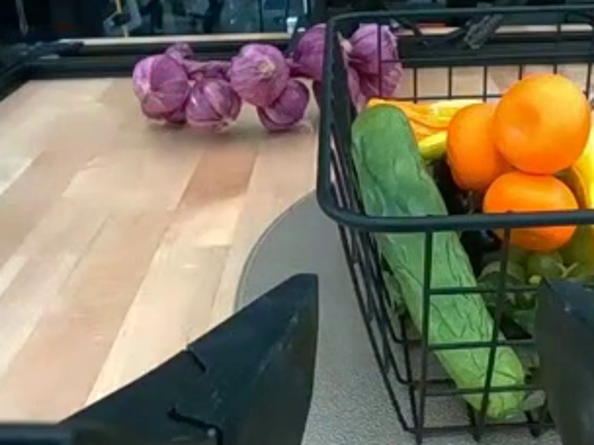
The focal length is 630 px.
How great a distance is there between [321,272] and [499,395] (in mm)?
153

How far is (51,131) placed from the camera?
616mm

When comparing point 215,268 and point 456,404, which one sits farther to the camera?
point 215,268

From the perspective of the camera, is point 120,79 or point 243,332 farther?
point 120,79

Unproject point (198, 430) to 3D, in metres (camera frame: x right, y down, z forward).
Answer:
(-0.009, 0.019, 0.060)

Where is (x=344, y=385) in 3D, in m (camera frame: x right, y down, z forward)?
(0.024, 0.078, 0.305)

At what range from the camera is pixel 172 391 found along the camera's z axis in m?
0.07

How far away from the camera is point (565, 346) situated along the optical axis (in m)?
0.09

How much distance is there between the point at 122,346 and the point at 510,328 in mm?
199

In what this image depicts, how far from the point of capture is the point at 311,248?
15.97 inches

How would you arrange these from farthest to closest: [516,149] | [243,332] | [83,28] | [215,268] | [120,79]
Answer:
[83,28]
[120,79]
[215,268]
[516,149]
[243,332]

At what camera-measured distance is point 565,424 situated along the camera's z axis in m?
0.09

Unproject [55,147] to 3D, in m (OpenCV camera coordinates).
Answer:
(-0.210, -0.067, 0.583)

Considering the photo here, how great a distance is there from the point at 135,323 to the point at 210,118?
0.23 metres

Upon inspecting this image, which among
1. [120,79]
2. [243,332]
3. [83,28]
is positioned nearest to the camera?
[243,332]

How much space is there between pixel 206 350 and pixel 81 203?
436mm

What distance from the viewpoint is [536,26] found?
2.441 ft

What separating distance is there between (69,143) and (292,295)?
21.28 inches

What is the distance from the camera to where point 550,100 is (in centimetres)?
27.4

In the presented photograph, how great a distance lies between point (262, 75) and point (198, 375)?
476 millimetres

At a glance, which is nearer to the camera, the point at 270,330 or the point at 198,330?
the point at 270,330

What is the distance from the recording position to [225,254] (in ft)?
1.34

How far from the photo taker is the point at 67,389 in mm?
319
